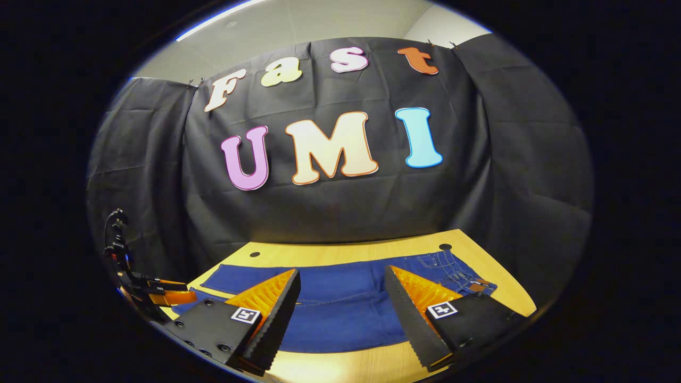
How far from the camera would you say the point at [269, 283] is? 11 centimetres
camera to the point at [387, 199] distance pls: 65 centimetres
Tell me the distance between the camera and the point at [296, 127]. 62 centimetres
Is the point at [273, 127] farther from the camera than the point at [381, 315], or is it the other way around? the point at [273, 127]
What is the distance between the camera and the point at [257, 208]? 71 centimetres
